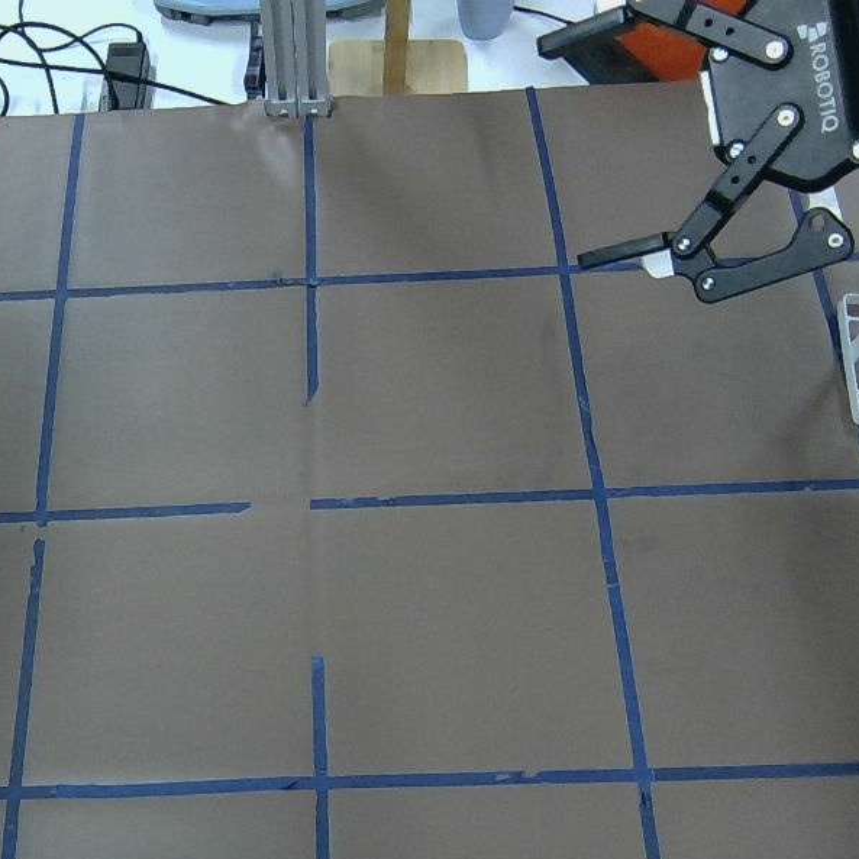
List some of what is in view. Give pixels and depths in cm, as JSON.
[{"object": "aluminium frame post", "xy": [293, 32], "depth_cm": 97.1}, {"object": "blue-grey cup on desk", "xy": [480, 19], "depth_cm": 118.9}, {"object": "wooden mug tree stand", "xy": [399, 64], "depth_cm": 116.9}]
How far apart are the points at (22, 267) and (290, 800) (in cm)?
58.3
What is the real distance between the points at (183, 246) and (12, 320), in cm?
18.2
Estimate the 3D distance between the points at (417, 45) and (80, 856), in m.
0.971
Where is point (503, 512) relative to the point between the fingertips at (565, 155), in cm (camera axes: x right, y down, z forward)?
6.1, 15.2, 42.6
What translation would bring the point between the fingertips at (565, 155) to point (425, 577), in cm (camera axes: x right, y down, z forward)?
-0.8, 20.7, 41.0
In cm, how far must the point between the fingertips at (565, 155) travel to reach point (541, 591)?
46.1
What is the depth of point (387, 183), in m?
1.029
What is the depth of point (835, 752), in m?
0.773
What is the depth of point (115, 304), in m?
0.983
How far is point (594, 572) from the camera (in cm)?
84.2
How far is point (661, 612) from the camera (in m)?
0.829
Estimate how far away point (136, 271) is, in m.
0.996
